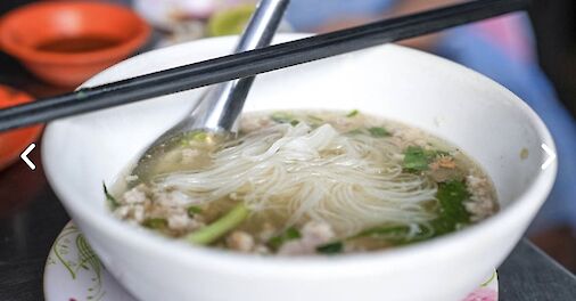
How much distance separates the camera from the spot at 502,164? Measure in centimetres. It's about 40.2 centimetres away.
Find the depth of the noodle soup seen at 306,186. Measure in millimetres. Maybe 402 millimetres.
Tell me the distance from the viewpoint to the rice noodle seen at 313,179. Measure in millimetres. Maybe 408 millimetres.
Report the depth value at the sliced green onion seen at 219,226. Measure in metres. 0.365 metres from the camera.
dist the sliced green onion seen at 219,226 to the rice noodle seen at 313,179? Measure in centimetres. Close to 5.6 centimetres.
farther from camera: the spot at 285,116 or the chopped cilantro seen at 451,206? The more distant is the spot at 285,116.
